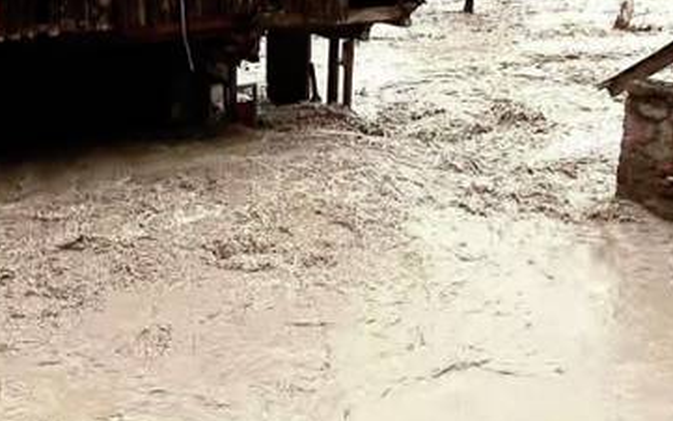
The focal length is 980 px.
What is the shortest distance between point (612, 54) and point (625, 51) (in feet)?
2.08

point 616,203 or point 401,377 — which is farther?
point 616,203

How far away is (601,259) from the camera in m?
10.8

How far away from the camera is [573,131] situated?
639 inches

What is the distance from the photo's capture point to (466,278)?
10302 mm

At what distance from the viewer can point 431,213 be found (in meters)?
12.1

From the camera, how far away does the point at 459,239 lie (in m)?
11.3

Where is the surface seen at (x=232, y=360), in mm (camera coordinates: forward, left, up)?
(8470, 900, -1290)

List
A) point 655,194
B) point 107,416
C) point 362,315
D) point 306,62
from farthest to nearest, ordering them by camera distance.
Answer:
1. point 306,62
2. point 655,194
3. point 362,315
4. point 107,416

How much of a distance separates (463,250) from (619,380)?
296 centimetres

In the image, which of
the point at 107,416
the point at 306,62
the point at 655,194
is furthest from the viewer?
the point at 306,62

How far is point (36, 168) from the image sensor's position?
43.0 feet

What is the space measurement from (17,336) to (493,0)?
2598cm

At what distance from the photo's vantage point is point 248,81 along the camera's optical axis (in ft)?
68.0

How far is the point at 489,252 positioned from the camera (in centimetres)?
1101

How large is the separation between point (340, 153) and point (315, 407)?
6.70 metres

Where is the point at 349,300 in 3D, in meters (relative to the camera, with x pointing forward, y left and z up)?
(9.64, -0.12, -0.88)

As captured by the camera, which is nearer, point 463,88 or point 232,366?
point 232,366

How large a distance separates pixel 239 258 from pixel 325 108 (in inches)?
285

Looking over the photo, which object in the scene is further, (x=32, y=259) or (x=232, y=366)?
(x=32, y=259)

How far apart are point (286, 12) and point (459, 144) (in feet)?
11.2

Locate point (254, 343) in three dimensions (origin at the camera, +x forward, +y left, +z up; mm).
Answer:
(8767, 732, -1185)

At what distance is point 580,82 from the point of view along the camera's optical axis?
19905 mm
